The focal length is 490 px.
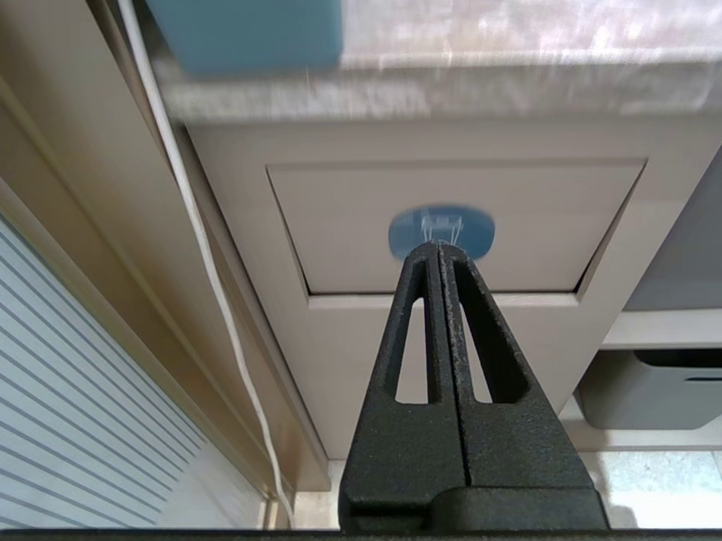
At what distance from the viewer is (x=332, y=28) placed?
0.805 feet

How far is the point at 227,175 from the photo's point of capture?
15.07 inches

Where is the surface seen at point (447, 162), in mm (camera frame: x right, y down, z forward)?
(65, -81, 365)

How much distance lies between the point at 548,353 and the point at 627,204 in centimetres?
25.0

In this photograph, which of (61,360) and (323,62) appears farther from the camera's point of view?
(61,360)

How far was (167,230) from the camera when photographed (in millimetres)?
377

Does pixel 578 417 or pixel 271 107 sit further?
pixel 578 417

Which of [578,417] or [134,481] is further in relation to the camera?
[578,417]

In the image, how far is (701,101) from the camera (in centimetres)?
27.2

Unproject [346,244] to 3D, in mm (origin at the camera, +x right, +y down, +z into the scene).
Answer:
(-14, -24, 455)

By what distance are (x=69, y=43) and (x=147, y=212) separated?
0.122m

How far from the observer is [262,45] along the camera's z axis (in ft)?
0.837

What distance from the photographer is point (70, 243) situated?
1.136 ft

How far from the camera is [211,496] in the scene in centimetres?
60.1

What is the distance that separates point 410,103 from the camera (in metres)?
0.284

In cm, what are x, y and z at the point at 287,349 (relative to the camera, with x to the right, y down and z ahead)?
(-9.0, 9.8, 60.5)

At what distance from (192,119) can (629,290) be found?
0.433 meters

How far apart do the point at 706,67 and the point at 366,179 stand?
0.229 meters

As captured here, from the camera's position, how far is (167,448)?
1.629ft

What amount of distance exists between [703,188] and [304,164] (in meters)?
0.364

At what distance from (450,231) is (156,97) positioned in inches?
10.01

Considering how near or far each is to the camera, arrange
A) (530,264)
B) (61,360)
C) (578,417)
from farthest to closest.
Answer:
(578,417), (530,264), (61,360)

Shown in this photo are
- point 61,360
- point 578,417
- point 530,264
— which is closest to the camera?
point 61,360
